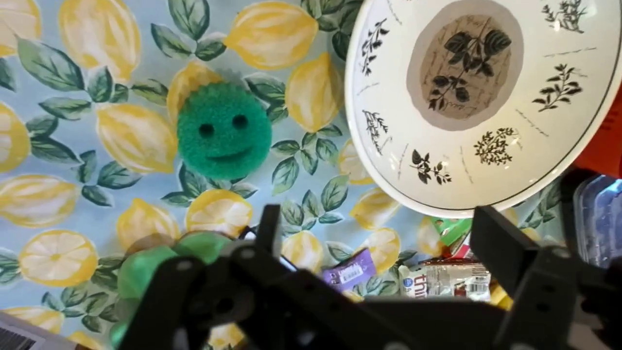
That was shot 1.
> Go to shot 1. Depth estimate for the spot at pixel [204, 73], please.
37.0 cm.
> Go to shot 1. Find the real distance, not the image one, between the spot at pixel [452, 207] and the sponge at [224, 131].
27.9 cm.
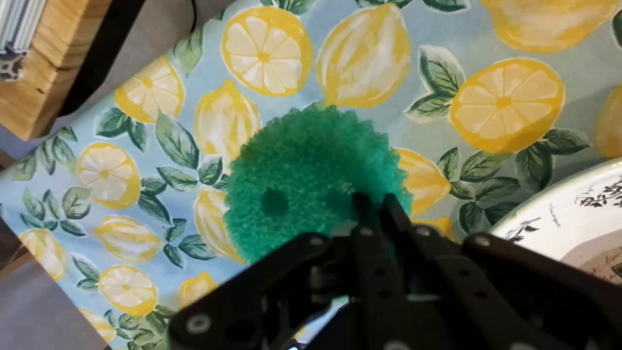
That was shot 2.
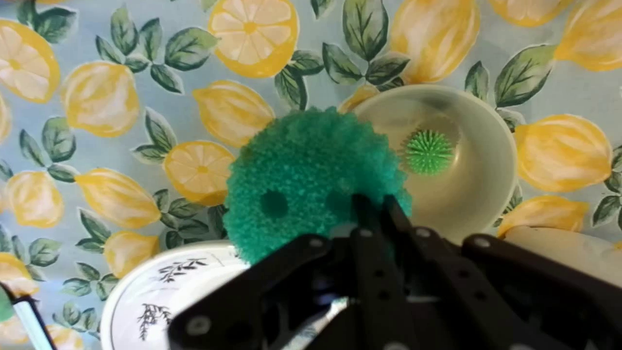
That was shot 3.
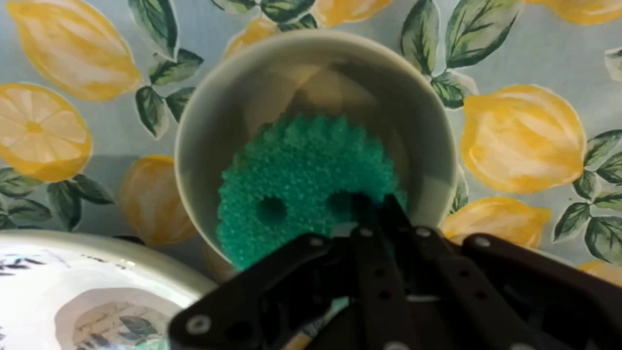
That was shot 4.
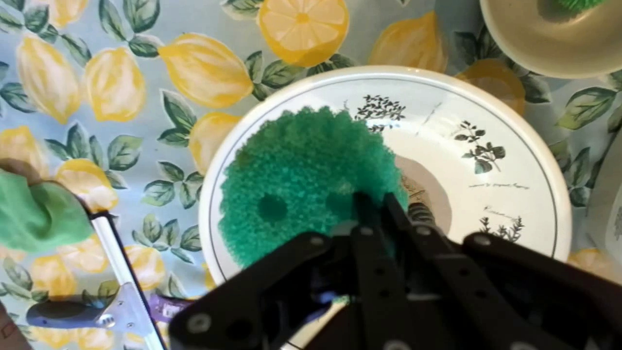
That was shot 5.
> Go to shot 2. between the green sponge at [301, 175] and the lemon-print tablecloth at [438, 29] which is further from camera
The lemon-print tablecloth.
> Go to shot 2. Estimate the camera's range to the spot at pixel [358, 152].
15.5 cm.
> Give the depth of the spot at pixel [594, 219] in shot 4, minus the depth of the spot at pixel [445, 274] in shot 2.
16.1 cm.
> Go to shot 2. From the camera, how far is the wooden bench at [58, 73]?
34.9 cm.
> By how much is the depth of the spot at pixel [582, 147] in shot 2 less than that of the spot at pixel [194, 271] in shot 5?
17.5 cm.
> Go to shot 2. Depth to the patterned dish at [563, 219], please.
29.3 cm.
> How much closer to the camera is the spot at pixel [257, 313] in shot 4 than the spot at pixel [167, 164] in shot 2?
27.6 cm.
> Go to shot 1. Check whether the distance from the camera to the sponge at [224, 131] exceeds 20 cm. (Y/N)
Y.
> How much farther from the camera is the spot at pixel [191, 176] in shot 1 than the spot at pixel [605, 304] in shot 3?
31.4 cm.
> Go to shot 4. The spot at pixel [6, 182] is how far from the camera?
27.9 cm.
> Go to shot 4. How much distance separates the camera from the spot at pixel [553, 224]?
26.0 cm.
